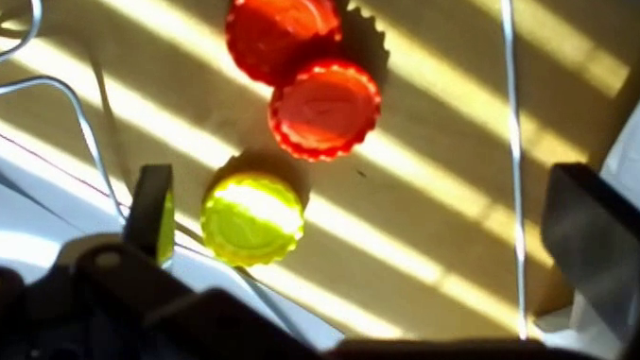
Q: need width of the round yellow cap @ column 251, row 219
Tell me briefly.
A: Around 30 mm across.
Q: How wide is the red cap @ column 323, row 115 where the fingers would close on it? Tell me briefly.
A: Looks like 31 mm.
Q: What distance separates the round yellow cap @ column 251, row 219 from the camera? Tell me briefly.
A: 207 mm from the camera.
